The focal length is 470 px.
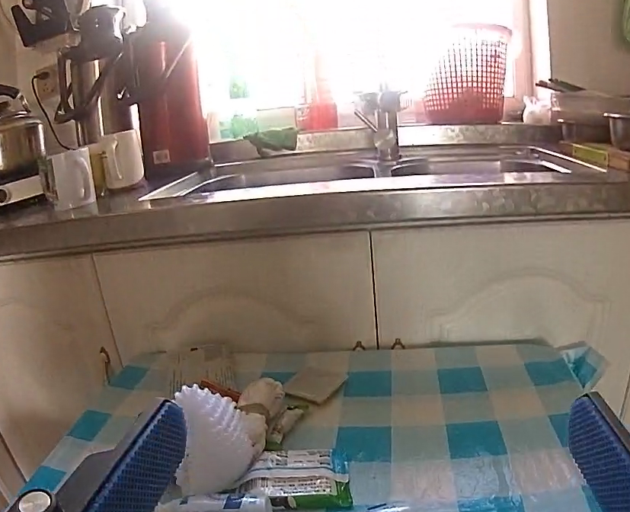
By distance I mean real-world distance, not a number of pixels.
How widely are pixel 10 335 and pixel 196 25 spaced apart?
70.9cm

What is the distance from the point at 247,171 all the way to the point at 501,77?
58.8cm

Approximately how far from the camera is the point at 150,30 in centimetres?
85.1

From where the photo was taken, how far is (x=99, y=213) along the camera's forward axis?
59.5 cm

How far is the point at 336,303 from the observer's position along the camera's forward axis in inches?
23.87

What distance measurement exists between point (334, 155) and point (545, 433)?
74.9 cm

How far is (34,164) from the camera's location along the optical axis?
2.935ft

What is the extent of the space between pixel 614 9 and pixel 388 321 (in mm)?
950

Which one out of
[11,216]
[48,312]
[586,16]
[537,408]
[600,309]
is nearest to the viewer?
[537,408]

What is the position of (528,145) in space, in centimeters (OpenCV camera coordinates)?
(47.2, -25.2, 95.5)

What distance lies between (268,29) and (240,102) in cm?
23.2

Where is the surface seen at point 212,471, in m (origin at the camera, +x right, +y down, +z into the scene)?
(-0.088, 0.173, 0.348)

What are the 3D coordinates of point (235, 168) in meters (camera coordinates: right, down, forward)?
(-0.176, -0.188, 0.997)

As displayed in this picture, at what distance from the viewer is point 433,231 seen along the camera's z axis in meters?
0.562

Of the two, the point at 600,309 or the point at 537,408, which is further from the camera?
the point at 600,309

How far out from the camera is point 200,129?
3.146ft

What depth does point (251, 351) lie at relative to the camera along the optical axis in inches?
25.24

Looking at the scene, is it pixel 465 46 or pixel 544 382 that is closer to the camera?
pixel 544 382

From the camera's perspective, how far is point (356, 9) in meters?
1.050

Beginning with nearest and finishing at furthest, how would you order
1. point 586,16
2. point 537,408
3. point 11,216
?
point 537,408 < point 11,216 < point 586,16

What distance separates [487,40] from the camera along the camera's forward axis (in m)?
0.863

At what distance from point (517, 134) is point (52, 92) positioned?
118.6 centimetres

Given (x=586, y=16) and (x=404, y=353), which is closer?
(x=404, y=353)
